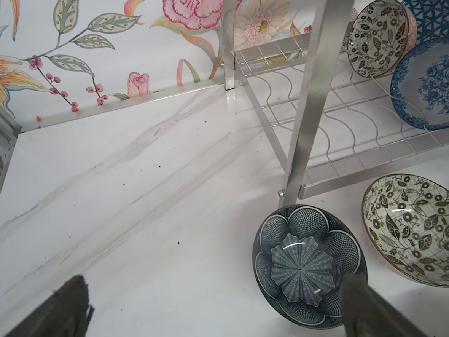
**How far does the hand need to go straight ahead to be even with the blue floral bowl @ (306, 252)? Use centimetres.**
About 16.2cm, forward only.

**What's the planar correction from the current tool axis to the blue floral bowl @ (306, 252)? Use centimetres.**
It's 11.4cm to the right and 16.3cm down.

